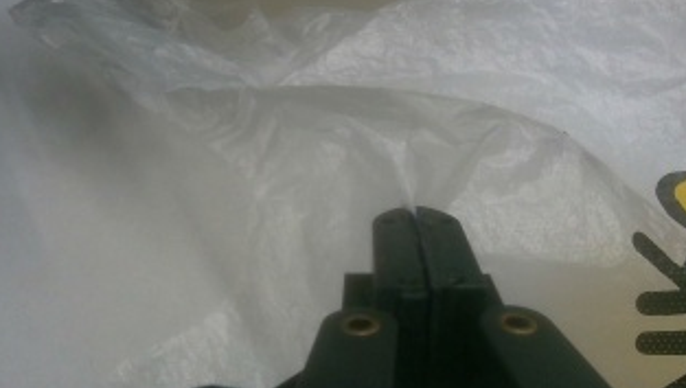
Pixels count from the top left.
**Question:** How far does pixel (207, 150) lie from the point of view of this shot?
**Answer:** 235 millimeters

**Question:** Would pixel (268, 189) be more than 500 millimeters from the camera in this shot?
**Answer:** No

**Question:** I'm wondering how far pixel (549, 207) is from pixel (268, 189).
**Answer:** 128 millimeters

